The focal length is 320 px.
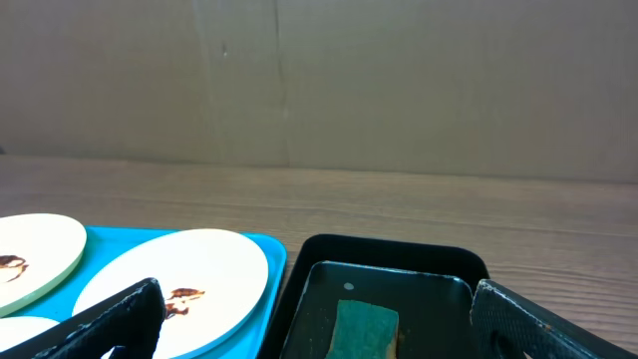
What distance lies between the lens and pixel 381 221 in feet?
1.542

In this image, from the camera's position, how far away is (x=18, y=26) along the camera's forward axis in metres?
0.630

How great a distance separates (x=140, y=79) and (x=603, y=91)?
800mm

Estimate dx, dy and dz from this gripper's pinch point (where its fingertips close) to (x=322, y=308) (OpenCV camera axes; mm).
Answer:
(7, 95, 226)

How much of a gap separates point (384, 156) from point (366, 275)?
294mm

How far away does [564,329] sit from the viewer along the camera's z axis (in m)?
0.063

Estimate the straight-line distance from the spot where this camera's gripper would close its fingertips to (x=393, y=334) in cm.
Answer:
20.4

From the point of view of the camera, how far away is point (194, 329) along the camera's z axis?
0.300m

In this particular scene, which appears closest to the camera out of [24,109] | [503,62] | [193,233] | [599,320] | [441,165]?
[599,320]

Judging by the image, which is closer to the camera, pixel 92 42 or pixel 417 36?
pixel 417 36

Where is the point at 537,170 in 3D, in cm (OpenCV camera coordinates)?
(38.8, -1.4, 56.1)

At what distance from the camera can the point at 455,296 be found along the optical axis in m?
0.329

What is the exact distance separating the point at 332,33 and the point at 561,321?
20.96 inches

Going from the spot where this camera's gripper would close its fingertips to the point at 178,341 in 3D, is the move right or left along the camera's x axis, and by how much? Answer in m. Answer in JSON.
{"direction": "left", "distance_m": 0.123}

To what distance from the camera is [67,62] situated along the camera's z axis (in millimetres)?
645

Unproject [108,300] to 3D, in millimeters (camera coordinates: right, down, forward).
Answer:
(-49, 29, 76)

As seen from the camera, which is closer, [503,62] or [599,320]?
[599,320]

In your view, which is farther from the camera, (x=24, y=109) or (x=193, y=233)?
(x=24, y=109)

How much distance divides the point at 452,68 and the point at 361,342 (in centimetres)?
44.1

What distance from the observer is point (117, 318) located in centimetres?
7.4

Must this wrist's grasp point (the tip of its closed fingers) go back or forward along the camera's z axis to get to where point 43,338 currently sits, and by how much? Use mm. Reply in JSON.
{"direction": "back", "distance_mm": 35}

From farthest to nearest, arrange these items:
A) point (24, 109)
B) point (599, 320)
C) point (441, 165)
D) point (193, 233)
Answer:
point (24, 109)
point (441, 165)
point (193, 233)
point (599, 320)

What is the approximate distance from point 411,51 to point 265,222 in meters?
0.354

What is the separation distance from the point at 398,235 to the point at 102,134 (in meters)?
0.664

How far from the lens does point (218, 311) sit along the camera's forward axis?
0.319 m

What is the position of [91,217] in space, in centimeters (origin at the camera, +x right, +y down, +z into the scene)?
(-35.2, 6.2, 50.1)

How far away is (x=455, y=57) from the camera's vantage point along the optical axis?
0.508 m
